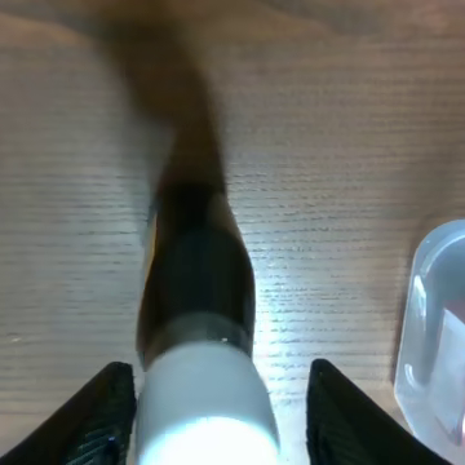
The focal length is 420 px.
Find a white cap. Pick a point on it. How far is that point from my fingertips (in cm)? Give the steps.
Where the fingertips would meet: pixel (205, 382), depth: about 9.5 cm
White cap: pixel (204, 425), depth: about 7.2 cm
Ahead = object depth - fingertip depth = 7.2 - 9.5 = -2.3 cm
Right of the fingertips: about 0.0 cm
Down from the fingertips: about -0.1 cm
Distance = sqrt(ahead^2 + right^2 + down^2) = sqrt((-2.3)^2 + 0.0^2 + (-0.1)^2) = 2.3 cm
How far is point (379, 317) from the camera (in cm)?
20.8
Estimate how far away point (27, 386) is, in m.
0.21
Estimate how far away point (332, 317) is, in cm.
20.6
